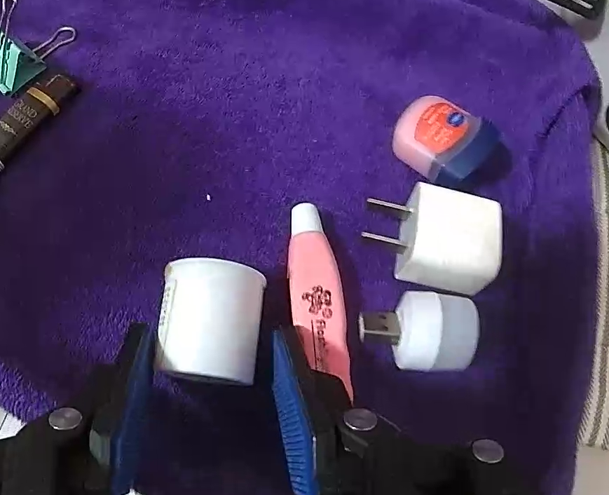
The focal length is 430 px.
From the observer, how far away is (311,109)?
0.564 feet

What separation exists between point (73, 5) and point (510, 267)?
0.256m

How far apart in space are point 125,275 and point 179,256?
2.0 centimetres

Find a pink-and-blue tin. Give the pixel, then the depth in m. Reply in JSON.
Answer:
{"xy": [442, 137], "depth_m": 0.146}

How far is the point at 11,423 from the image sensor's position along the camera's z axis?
0.383 ft

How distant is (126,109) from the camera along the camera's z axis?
16.9 cm

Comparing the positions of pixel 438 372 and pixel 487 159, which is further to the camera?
pixel 487 159

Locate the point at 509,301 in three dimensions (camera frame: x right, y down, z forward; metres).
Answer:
(0.074, 0.020, 0.142)

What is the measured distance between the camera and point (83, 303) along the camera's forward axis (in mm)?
133

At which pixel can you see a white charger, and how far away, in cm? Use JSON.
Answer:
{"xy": [449, 246], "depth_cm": 12.2}

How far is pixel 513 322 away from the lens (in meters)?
0.138

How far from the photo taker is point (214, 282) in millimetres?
109

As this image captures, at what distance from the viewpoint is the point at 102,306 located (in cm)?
13.3

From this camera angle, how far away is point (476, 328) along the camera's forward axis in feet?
0.381

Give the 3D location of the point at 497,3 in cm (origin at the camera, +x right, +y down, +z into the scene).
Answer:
(9.7, -10.9, 16.4)

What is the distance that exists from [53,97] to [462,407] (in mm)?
205

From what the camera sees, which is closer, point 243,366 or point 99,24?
point 243,366

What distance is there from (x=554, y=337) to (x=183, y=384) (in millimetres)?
117

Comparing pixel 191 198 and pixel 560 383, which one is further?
pixel 191 198

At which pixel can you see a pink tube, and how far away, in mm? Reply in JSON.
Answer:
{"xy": [316, 285], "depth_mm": 128}

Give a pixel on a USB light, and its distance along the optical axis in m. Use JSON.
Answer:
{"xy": [435, 330], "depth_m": 0.115}

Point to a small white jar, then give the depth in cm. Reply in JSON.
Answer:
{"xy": [212, 313], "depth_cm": 10.6}
